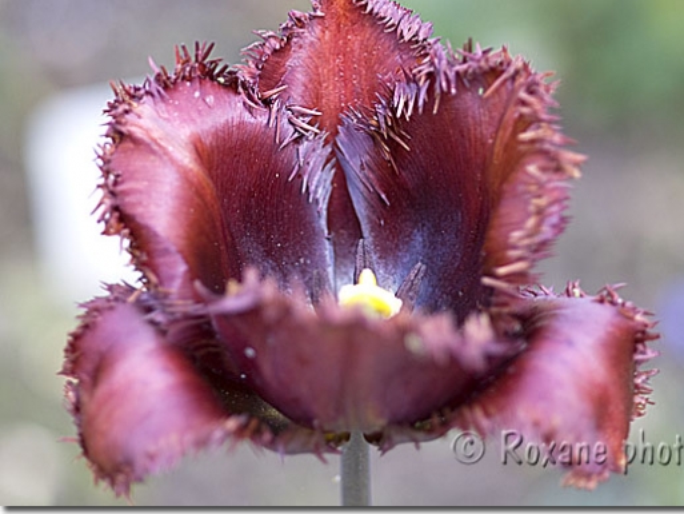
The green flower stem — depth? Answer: Roughly 20.9 cm
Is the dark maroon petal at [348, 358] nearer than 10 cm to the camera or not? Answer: Nope
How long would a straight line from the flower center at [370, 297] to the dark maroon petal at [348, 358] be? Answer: Roughly 3.9 cm
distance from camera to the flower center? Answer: Roughly 22.2 cm
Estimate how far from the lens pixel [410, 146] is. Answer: Roughly 22.5 cm
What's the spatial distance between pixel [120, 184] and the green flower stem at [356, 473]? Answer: Roughly 5.1 cm
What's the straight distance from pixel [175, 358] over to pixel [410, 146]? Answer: Roughly 5.2 cm
